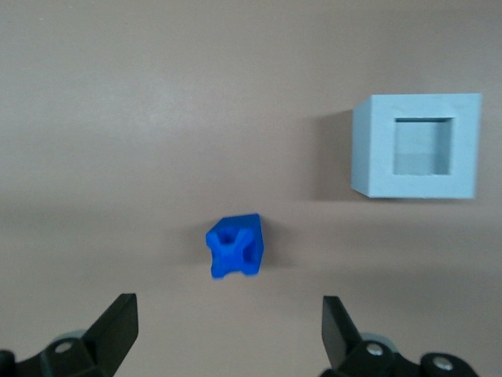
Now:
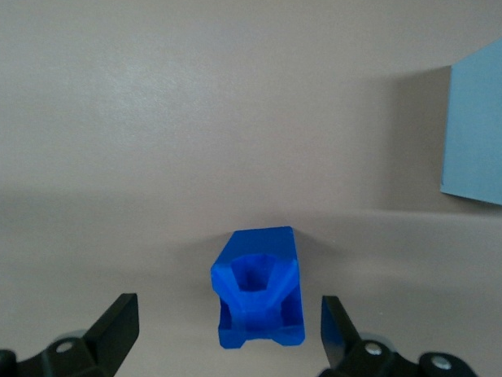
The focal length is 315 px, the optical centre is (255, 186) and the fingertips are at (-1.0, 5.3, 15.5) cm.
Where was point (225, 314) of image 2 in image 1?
[215, 261]
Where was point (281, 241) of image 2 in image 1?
[251, 222]
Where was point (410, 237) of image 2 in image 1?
[334, 218]
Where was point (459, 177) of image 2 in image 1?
[361, 180]
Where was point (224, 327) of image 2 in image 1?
[213, 267]
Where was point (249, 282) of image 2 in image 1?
[227, 241]
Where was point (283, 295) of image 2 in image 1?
[245, 246]
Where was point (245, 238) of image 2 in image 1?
[228, 221]
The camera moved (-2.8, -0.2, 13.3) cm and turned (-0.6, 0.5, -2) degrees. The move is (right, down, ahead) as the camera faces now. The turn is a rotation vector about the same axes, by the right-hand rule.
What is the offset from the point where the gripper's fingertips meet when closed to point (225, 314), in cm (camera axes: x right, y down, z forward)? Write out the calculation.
In image 1: (215, 261)
Lens distortion: small
Without the rotation = (215, 261) rotated by (0.6, -0.5, 2) degrees = (210, 256)
Disparity in y = 256 - 314 = -58 px
Pixels from centre = 256 - 186 = 70 px
Depth = (focal length * move down - pixels from centre * move ahead) / disparity = (315 * (-0.2) - 70 * 13.3) / (-58) = (-63 - 931) / (-58) = -994 / (-58) = 17.1 cm
Right of the camera = (x - centre x) * depth / focal length = (225 - 255) * 17.1 / 315 = -1.6 cm
Down from the camera = (y - centre y) * depth / focal length = (314 - 186) * 17.1 / 315 = 6.9 cm
From the fingertips = (right, down, depth) - fingertips = (-1.6, 6.9, 17.1) - (-1.0, 5.3, 15.5) = (-0.6, 1.6, 1.6) cm
Between the fingers? no
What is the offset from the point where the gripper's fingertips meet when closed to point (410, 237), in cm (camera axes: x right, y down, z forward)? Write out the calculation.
In image 1: (334, 218)
Lens distortion: small
Without the rotation = (334, 218) rotated by (0.6, -0.5, 2) degrees = (330, 217)
Disparity in x = 330 - 410 = -80 px
Pixels from centre = 330 - 255 = 75 px
Depth = (focal length * move right - pixels from centre * move ahead) / disparity = (315 * (-2.8) - 75 * 13.3) / (-80) = (-882 - 997.5) / (-80) = -1879.5 / (-80) = 23.5 cm
Right of the camera = (x - centre x) * depth / focal length = (410 - 255) * 23.5 / 315 = 11.6 cm
Down from the camera = (y - centre y) * depth / focal length = (237 - 186) * 23.5 / 315 = 3.8 cm
From the fingertips = (right, down, depth) - fingertips = (11.6, 3.8, 23.5) - (-1.0, 5.3, 15.5) = (12.6, -1.5, 8.0) cm
Between the fingers? no
